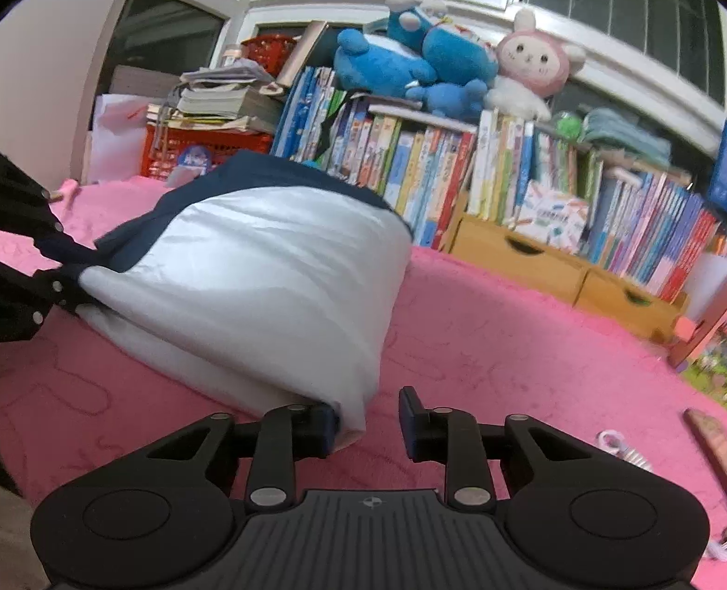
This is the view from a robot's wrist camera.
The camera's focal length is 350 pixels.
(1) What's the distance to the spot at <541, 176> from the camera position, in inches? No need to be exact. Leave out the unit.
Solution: 22
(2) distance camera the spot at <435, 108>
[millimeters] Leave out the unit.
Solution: 548
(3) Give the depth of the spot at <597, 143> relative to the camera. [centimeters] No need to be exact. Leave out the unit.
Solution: 51
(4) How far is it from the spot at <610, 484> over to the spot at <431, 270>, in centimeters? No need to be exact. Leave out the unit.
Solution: 43
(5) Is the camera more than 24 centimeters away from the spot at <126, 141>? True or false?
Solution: true
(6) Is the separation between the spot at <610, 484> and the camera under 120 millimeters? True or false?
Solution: true
